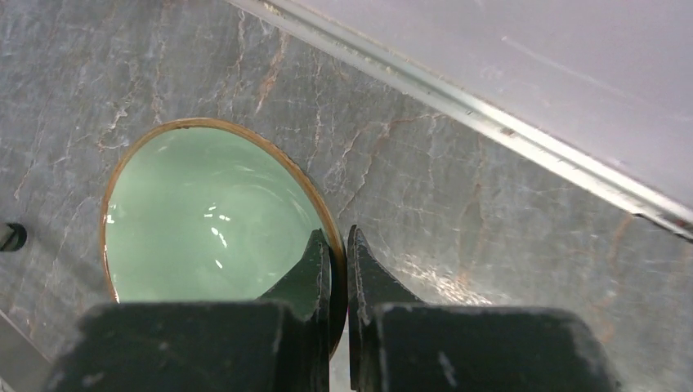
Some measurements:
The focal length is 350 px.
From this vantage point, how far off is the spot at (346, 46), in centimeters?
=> Around 28.0 cm.
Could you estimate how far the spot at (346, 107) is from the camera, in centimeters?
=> About 27.4 cm.
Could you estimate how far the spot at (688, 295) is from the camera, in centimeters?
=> Depth: 23.7 cm.
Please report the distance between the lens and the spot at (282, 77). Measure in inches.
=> Roughly 11.1 in.
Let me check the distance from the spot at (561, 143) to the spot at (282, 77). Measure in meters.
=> Around 0.216 m.
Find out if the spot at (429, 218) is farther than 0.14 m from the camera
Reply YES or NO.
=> YES
